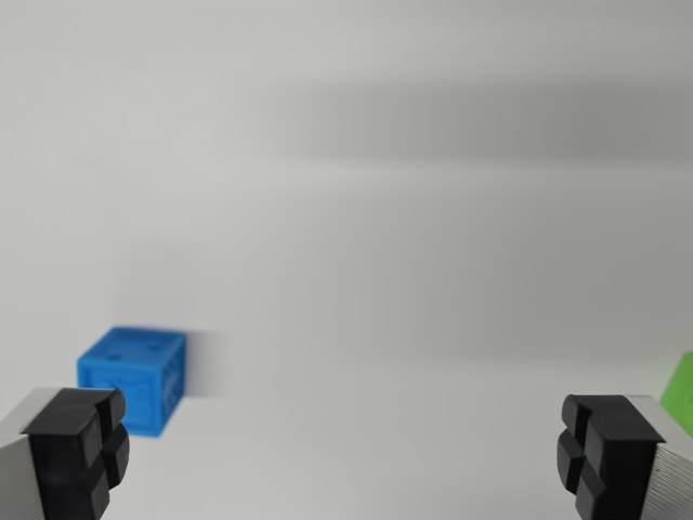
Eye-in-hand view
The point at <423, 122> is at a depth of 36.0 centimetres.
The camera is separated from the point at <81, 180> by 37.4 centimetres.
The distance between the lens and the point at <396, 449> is 43.0 centimetres.
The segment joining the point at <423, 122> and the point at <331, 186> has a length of 7.4 centimetres.
